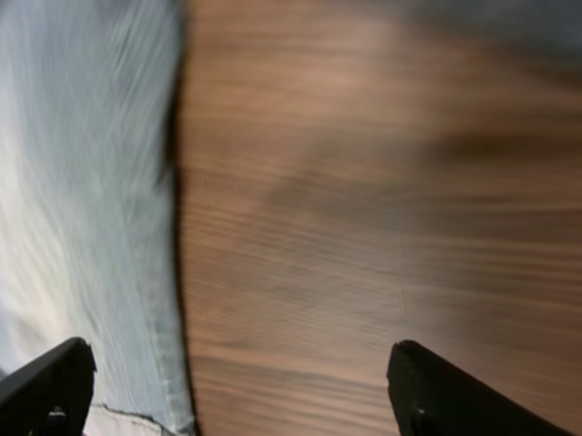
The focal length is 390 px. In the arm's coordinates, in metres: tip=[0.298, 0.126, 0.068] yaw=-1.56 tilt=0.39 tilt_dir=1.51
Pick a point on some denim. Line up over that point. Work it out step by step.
Denim: pixel (16, 90)
Where the gripper would land: (313, 231)
Gap right in the image ≈ -0.160 m
Gap up in the image ≈ 0.051 m
Image right, in the arm's axes = (cos(yaw), sin(yaw)) = (cos(-1.56), sin(-1.56)) = (0.011, -1.000)
Image up, in the arm's axes = (-sin(yaw), cos(yaw)) = (1.000, 0.011)
Move = gap right × image right + gap up × image up = -0.160 × (0.011, -1.000) + 0.051 × (1.000, 0.011) = (0.049, 0.161) m
Goal = tip + move = (0.298, 0.126) + (0.049, 0.161) = (0.347, 0.287) m
Length of the move = √(0.049² + 0.161²) = 0.168 m
Lined up already (within 0.02 m)? 0.168 ≥ 0.02, so no
